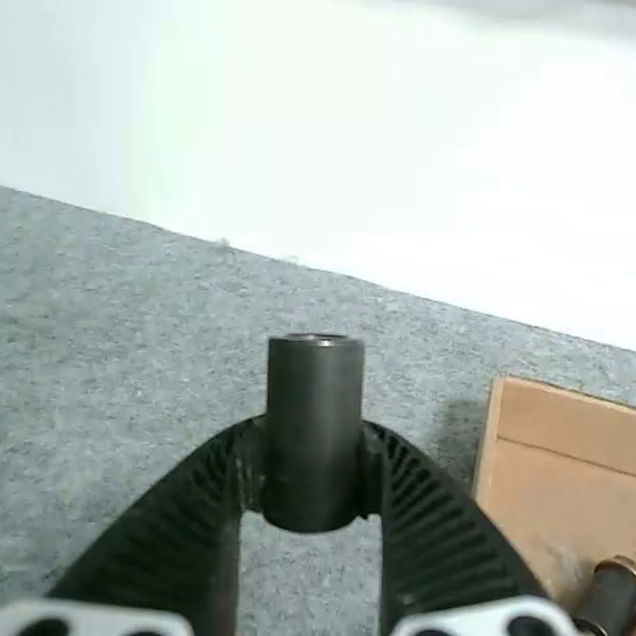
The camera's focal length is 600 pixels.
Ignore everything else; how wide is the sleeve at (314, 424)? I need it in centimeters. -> 2.0
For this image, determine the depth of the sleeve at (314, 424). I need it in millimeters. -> 115
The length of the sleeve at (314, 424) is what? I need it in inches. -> 1.5
